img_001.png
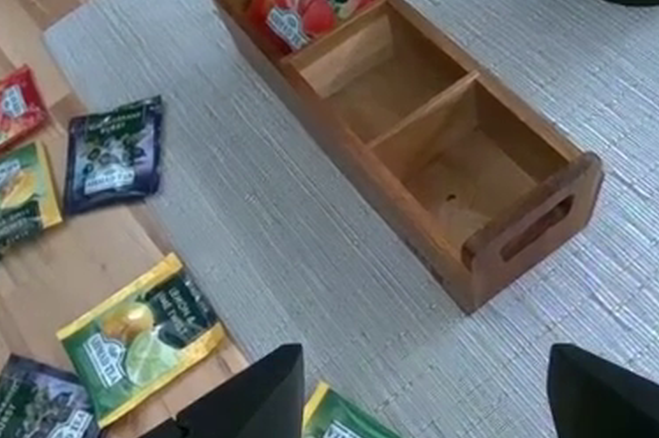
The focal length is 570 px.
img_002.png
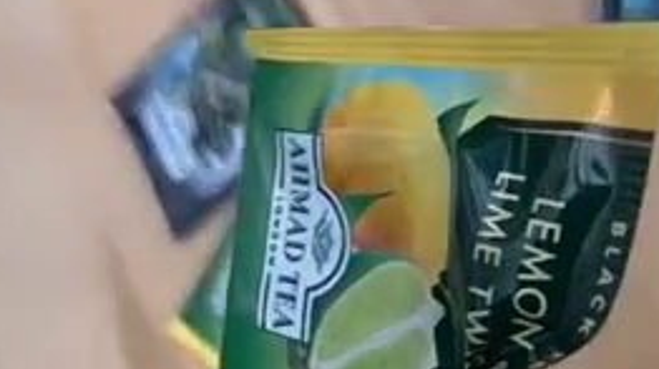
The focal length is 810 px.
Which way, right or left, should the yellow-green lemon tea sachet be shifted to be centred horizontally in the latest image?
Left
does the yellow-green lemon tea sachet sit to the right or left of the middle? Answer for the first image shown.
Left
